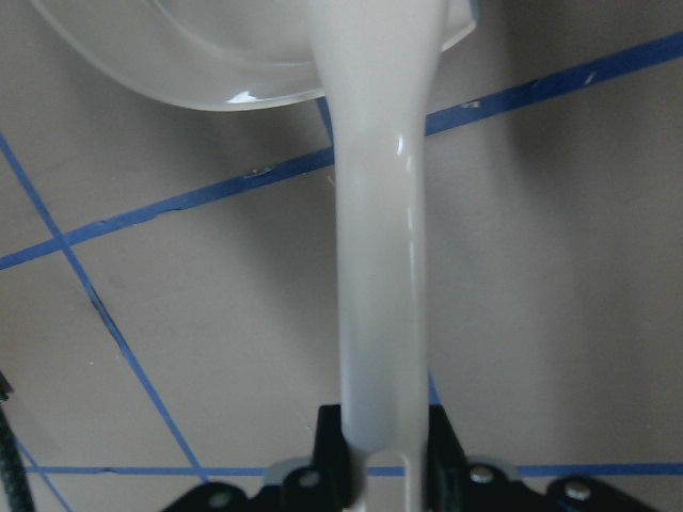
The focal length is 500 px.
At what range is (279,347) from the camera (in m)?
0.348

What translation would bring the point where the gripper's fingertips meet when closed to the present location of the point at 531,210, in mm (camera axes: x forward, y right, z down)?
(89, 83, -81)

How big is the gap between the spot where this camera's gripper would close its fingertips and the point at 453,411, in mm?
180

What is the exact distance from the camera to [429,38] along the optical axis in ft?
0.437

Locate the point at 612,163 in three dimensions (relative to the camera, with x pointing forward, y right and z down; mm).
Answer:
(228, 124, -43)

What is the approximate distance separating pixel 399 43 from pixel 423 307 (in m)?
0.071

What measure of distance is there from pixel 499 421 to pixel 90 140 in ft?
1.045

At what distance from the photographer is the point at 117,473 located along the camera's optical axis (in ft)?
1.636

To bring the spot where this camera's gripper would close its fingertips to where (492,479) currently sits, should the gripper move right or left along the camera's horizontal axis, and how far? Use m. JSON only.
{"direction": "right", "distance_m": 0.021}

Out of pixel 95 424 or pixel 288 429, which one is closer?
pixel 288 429

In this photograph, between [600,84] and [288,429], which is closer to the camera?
[600,84]

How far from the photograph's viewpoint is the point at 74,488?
54.4 centimetres

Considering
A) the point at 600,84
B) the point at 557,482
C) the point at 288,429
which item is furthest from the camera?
the point at 288,429

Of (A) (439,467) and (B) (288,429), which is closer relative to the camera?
(A) (439,467)

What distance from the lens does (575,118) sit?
0.735 feet

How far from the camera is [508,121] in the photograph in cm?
23.3

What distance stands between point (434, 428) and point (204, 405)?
30.7cm

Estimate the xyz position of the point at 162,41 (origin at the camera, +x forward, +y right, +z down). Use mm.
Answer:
(258, -94, -113)

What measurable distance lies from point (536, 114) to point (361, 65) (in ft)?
0.429

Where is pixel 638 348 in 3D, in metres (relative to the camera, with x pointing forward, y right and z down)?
(0.265, 0.158, 0.049)

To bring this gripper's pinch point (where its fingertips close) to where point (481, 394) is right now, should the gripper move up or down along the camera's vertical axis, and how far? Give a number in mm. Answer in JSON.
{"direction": "down", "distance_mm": 28}

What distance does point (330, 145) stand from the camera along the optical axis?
0.877 feet

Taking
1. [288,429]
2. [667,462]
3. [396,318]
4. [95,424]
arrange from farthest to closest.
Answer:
[95,424] > [288,429] > [667,462] > [396,318]

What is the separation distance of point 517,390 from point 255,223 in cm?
19.0

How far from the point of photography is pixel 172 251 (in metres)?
0.337

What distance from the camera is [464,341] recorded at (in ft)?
0.976

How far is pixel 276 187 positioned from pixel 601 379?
215mm
